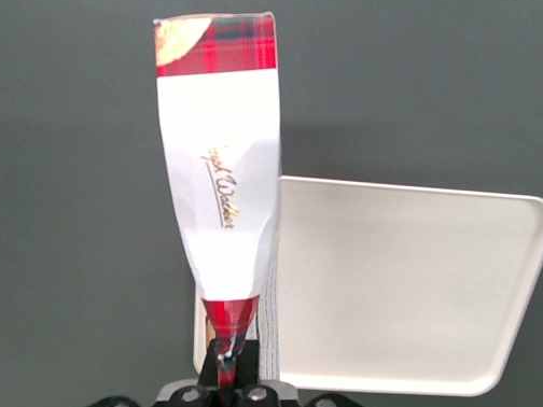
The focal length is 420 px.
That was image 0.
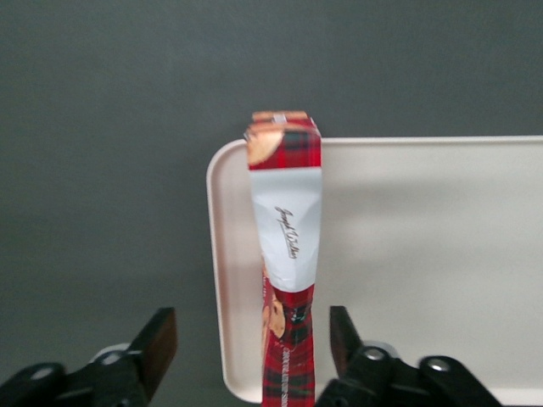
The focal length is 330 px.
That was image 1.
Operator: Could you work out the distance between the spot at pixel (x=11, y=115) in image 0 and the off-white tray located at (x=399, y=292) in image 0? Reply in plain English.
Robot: Close to 0.397 m.
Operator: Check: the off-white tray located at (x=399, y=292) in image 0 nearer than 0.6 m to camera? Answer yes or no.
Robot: Yes
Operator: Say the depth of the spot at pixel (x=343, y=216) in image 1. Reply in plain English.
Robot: Estimated at 0.268 m.
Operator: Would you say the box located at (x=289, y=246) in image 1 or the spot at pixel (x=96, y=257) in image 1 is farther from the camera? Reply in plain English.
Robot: The spot at pixel (x=96, y=257) in image 1 sits farther back.
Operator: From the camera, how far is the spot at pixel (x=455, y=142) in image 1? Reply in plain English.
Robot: About 0.252 m.
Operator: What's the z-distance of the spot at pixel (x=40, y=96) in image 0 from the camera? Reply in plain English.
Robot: Roughly 0.350 m from the viewpoint.
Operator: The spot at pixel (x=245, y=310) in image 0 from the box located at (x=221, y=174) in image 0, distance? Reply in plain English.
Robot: I get 0.043 m.
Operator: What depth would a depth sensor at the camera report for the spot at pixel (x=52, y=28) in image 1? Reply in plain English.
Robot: Looks like 0.231 m.
